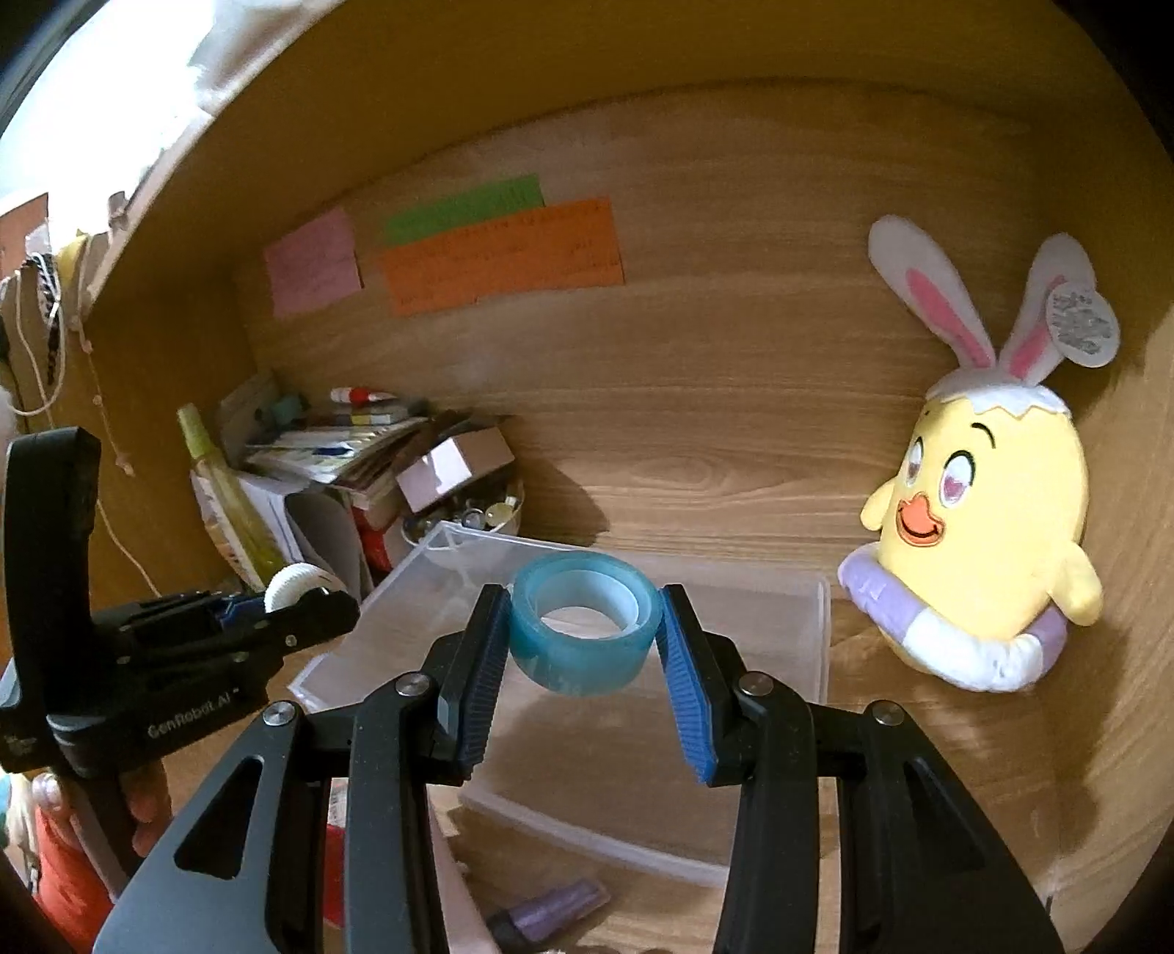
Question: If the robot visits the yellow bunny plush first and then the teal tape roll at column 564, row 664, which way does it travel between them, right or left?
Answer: left

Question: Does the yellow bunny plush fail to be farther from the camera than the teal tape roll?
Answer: no

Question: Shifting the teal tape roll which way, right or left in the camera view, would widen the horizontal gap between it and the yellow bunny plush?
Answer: left

